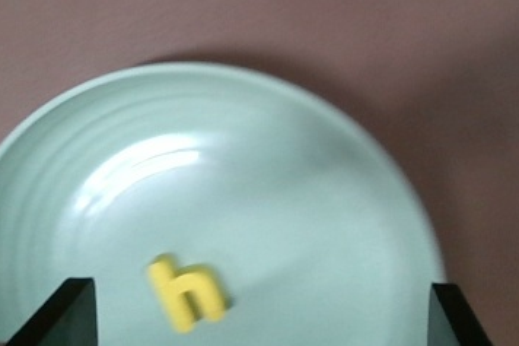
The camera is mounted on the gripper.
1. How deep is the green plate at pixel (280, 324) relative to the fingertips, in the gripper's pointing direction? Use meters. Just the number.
0.078
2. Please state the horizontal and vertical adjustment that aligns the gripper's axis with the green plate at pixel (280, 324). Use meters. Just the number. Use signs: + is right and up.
(+0.002, -0.044)
